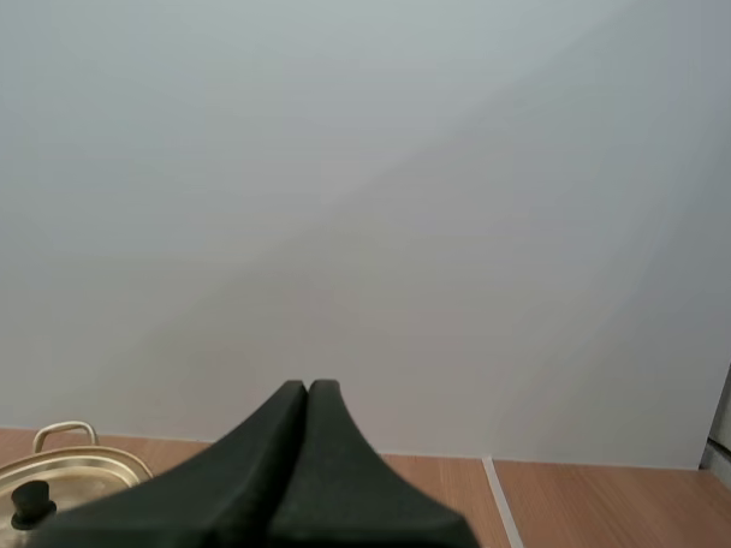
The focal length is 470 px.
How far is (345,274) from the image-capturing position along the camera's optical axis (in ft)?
1.62

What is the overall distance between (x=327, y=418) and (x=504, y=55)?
17.06 inches

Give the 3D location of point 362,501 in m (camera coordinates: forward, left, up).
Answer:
(0.059, 0.000, -0.029)

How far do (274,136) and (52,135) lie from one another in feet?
0.73

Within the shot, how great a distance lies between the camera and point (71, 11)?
16.51 inches

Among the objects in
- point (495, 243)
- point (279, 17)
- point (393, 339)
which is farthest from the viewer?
point (393, 339)

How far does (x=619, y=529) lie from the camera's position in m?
0.46

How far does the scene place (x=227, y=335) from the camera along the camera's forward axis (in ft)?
1.70

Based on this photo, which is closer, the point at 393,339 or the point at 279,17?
the point at 279,17

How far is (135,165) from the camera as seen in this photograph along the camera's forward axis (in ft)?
1.52

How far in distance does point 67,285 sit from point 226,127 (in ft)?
0.82

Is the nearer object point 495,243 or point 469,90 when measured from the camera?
point 469,90

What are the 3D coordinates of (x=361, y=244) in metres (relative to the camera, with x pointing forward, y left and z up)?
(0.485, 0.004, 0.031)

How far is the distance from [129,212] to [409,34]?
1.082ft

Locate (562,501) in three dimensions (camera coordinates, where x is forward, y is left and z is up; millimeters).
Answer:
(494, -210, -243)

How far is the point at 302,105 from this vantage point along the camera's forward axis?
444 millimetres

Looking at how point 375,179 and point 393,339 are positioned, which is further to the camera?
point 393,339

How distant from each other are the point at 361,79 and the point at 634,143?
0.896 ft

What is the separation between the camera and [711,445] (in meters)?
0.55

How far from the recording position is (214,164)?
461 mm

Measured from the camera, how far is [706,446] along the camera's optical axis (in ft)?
1.82

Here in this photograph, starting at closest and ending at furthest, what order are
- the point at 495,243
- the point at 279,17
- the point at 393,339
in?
the point at 279,17 → the point at 495,243 → the point at 393,339

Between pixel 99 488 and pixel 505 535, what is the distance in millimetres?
372
